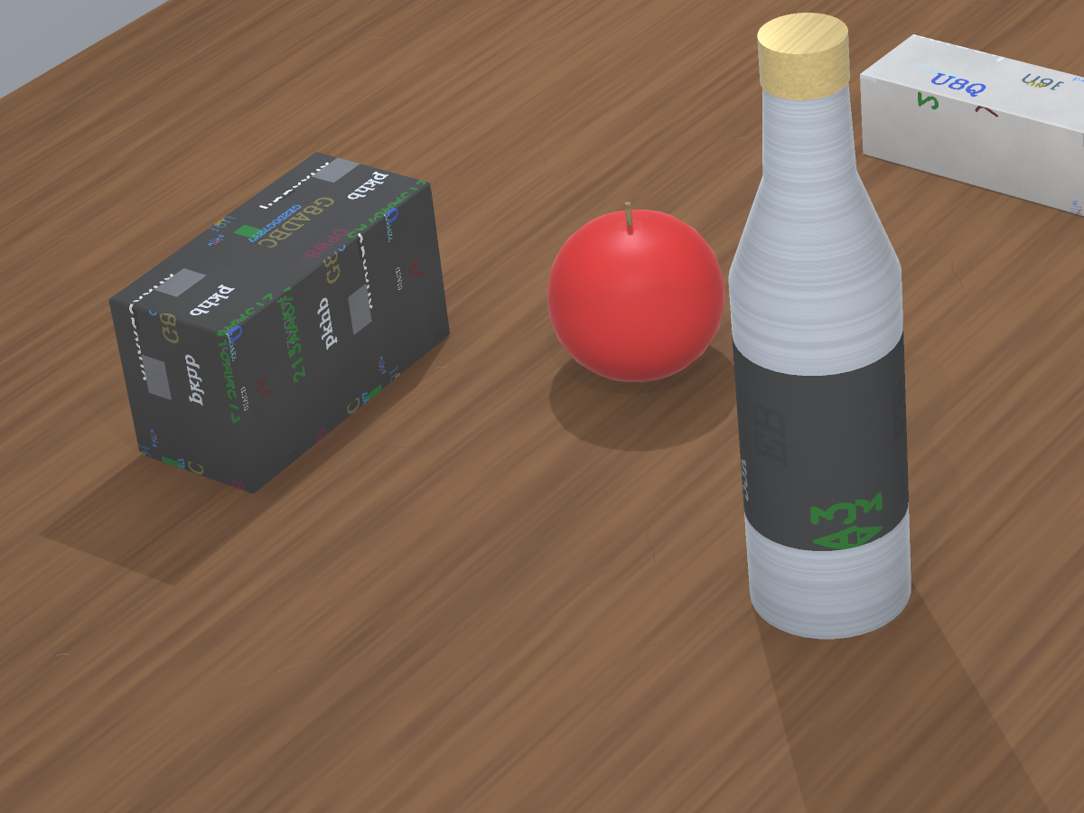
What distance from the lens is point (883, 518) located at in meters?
1.074

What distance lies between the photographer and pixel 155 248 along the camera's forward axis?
1.379 meters

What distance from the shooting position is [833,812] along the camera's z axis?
101.7cm

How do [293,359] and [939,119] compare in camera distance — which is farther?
[939,119]

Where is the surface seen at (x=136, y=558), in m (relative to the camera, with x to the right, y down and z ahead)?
(-0.159, 0.060, 1.177)

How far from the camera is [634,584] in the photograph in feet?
3.718

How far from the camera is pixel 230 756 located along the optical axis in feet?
3.514

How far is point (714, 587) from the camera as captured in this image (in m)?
1.127

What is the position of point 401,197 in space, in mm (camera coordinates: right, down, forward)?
(-58, -87, 1242)

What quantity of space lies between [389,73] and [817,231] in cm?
53.2

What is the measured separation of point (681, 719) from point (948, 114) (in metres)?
0.394

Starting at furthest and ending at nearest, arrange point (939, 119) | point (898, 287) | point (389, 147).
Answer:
1. point (389, 147)
2. point (939, 119)
3. point (898, 287)

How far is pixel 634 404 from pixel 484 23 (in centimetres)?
36.9

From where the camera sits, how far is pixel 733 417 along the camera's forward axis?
1.221m

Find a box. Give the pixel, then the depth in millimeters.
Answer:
(281, 320), 1191 millimeters

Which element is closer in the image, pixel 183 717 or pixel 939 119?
pixel 183 717

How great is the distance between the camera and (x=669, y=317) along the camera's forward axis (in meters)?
1.209

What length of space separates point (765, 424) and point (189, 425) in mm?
269
